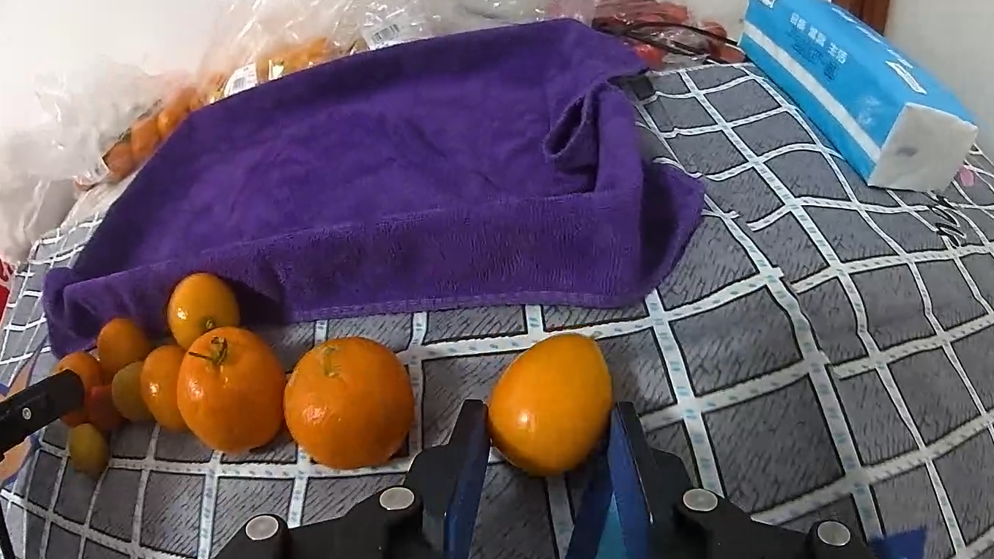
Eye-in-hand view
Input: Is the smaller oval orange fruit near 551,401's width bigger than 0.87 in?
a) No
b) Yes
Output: b
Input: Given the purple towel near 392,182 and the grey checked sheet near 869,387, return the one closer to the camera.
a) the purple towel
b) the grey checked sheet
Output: b
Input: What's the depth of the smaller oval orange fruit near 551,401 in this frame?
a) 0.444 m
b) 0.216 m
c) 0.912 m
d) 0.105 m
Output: d
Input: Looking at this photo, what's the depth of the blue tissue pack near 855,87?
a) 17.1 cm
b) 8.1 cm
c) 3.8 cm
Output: a
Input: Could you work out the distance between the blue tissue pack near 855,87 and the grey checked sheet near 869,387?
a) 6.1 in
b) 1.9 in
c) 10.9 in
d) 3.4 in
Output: a
